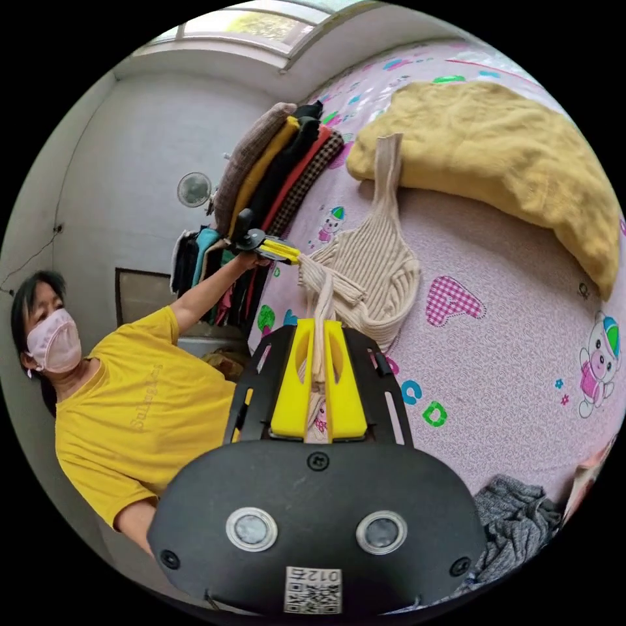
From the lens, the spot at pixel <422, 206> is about 28.3 centimeters away.
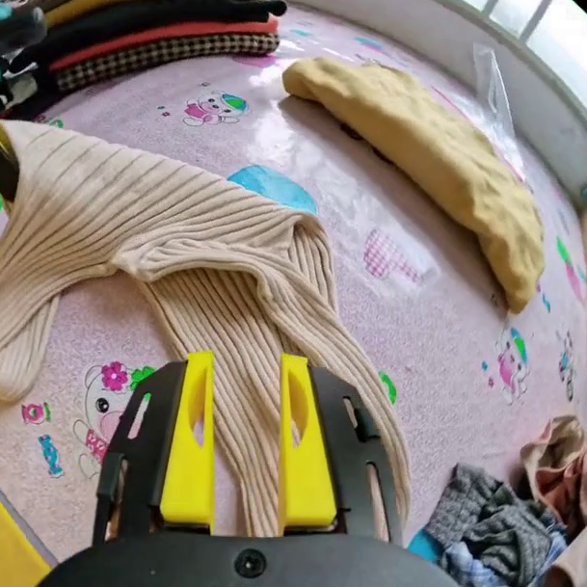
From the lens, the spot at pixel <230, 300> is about 27.1 centimeters away.
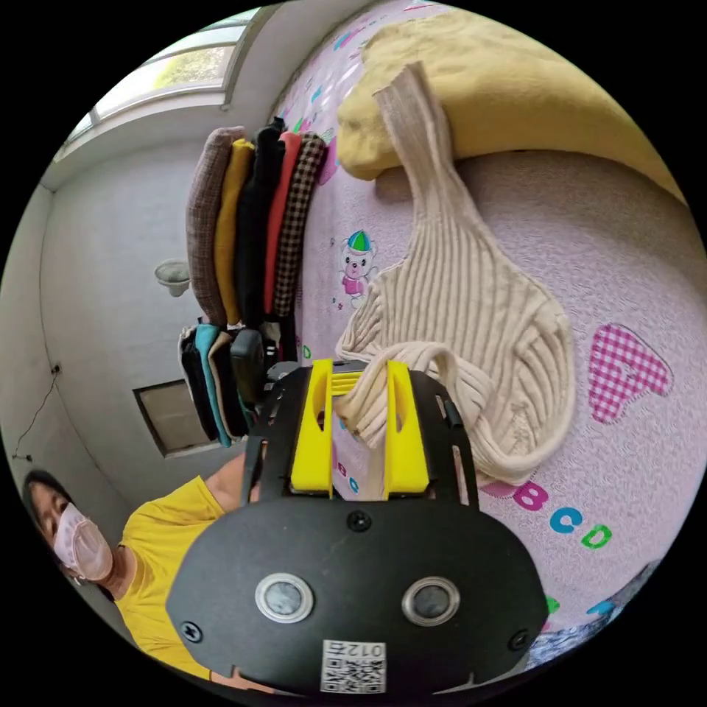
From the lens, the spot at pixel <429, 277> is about 22.2 centimeters away.
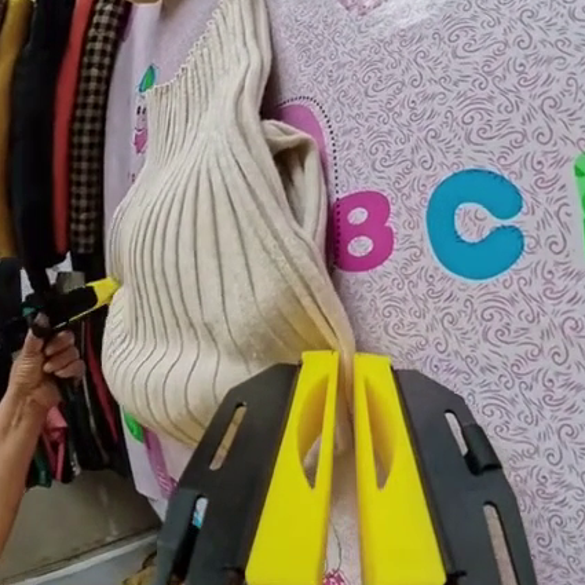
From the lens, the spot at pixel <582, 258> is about 10.3 centimeters away.
